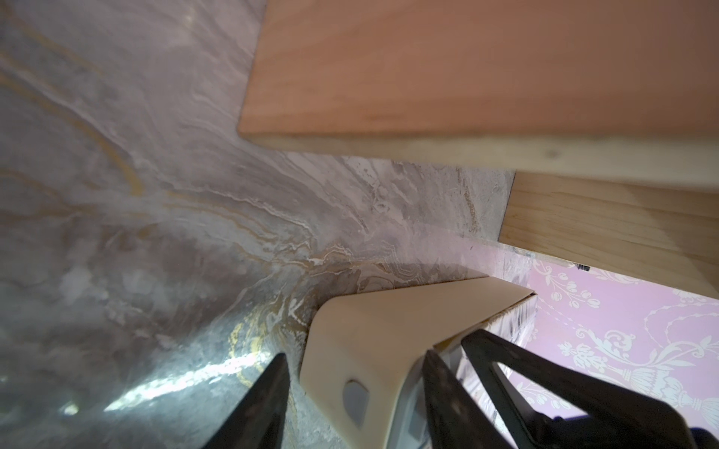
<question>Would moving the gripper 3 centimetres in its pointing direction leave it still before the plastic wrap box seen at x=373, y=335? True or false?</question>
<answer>False.</answer>
